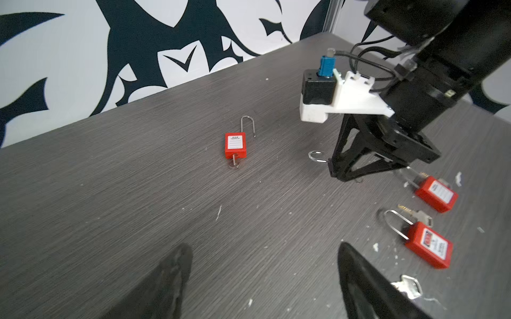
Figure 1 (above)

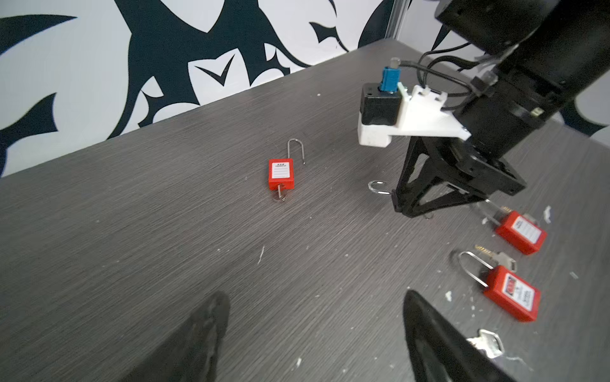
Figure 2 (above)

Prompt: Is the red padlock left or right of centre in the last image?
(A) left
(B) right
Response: (B)

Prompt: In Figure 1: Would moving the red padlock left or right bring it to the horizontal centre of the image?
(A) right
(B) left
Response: (B)

